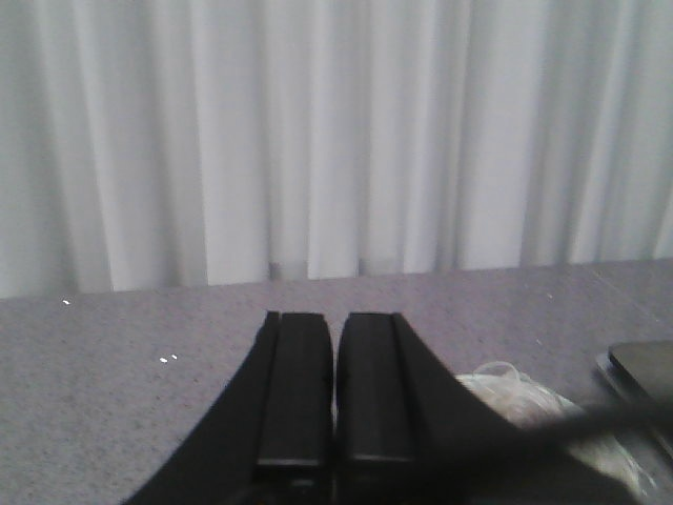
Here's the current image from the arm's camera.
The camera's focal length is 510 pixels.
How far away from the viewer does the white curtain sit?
Around 705 mm.
